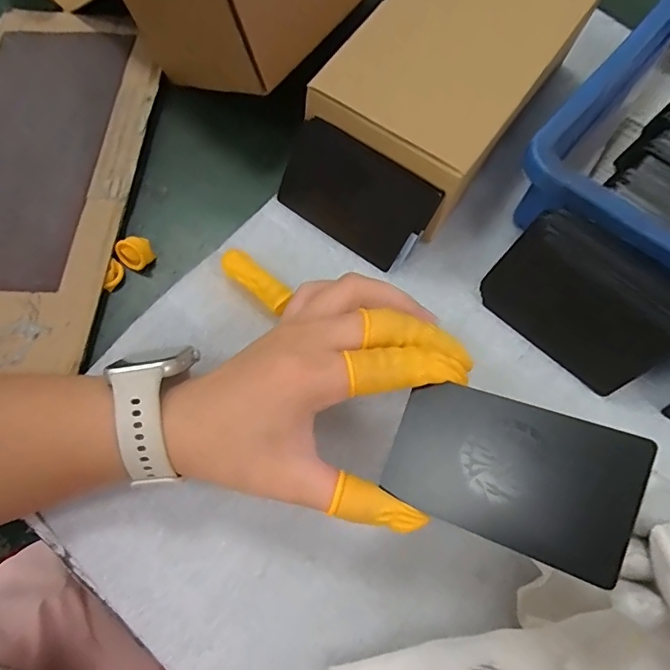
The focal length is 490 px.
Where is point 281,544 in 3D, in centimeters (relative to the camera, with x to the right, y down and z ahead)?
(-2.9, 11.1, 25.0)

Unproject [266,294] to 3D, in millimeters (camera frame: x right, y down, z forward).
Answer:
(-40, -22, 274)

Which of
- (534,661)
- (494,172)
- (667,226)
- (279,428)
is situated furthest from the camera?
(494,172)

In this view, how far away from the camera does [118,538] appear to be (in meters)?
0.241

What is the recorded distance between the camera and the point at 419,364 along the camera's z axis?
8.03 inches

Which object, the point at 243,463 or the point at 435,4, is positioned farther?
the point at 435,4

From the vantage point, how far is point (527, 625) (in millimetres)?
240

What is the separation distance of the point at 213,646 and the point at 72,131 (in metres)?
0.314

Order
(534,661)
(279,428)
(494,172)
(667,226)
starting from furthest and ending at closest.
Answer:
(494,172) → (667,226) → (534,661) → (279,428)

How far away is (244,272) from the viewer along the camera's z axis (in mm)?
276

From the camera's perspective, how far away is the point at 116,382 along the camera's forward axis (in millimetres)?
207

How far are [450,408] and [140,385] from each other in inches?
5.24

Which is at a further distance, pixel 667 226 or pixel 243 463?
pixel 667 226

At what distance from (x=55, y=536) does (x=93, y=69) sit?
296 mm

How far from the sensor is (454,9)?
28.4cm

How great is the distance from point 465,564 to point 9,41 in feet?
1.462

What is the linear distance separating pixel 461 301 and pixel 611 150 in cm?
14.6

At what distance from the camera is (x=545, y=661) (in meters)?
0.229

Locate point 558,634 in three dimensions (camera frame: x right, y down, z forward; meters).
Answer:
(0.101, 0.138, 0.232)

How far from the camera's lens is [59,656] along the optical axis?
34.4 centimetres

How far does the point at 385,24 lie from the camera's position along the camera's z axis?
280 millimetres

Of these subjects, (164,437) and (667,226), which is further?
(667,226)

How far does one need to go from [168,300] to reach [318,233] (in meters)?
0.103
